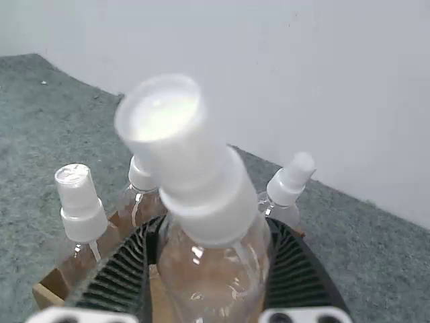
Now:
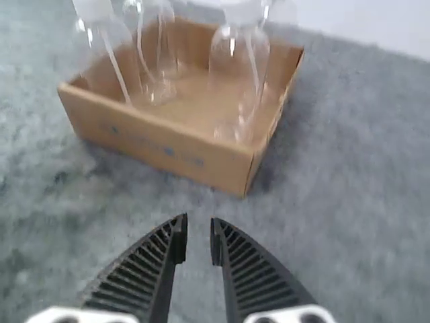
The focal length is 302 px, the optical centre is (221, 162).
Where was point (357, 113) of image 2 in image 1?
[354, 303]
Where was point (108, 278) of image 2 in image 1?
on the gripper
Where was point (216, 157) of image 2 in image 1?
out of view
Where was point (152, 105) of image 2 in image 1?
hidden
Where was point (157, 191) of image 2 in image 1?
out of view
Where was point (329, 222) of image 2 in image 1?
out of view
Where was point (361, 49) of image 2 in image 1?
[358, 209]
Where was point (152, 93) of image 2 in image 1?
hidden
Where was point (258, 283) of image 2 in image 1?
on the gripper
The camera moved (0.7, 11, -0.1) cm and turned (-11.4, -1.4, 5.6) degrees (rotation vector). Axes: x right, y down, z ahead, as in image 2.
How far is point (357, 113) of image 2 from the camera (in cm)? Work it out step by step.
Match in image 1: (354, 303)
Lens distortion: small
With the camera's turn undone = (354, 303) rotated by (11.4, 1.4, -5.6) degrees = (364, 224)
Shift in y = 224 - 113 = 111 px
Pixels from centre = 224 - 162 = 62 px
Depth = (focal length × move down - pixels from centre × move ahead) / shift = (302 × 11 - 62 × (-0.1)) / 111 = (3322 - (-6.2)) / 111 = 3328.2 / 111 = 30.0 cm
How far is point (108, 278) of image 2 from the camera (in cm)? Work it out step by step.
Match in image 1: it moves with the camera, so can't triangulate
Estimated depth ≈ 8.8 cm
